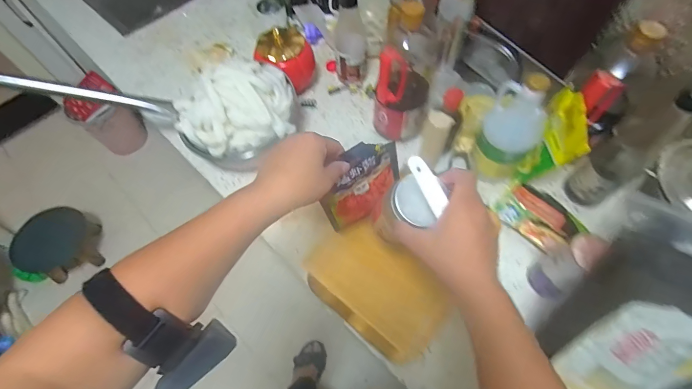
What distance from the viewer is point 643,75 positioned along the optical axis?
0.514m

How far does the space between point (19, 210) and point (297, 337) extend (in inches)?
53.43

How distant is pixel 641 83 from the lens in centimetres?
52.3

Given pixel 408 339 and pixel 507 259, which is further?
pixel 507 259

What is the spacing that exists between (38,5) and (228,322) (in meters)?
1.375

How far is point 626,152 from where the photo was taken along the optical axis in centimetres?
55.5

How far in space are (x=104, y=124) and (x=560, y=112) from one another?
1.723 m

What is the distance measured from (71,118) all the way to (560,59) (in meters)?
1.716

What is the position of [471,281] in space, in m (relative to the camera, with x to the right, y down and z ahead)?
(0.110, 0.076, 0.300)

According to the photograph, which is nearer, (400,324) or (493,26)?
(400,324)

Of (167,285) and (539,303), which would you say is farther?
(539,303)

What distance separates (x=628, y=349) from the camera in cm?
37.0

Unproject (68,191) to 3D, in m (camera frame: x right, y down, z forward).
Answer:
(-1.308, -0.015, 1.614)

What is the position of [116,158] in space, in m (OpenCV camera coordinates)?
(-1.125, -0.176, 1.681)

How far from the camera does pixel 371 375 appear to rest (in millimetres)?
1240

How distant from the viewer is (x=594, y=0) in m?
0.534

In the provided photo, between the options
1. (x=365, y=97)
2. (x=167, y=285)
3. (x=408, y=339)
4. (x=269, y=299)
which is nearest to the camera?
(x=167, y=285)

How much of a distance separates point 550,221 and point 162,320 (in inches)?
23.33

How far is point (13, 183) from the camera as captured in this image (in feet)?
4.694

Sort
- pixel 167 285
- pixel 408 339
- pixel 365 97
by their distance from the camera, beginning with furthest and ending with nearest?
pixel 365 97, pixel 408 339, pixel 167 285

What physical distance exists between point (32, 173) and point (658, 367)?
202.2cm

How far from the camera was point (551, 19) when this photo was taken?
1.852ft

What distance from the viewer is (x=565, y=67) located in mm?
605
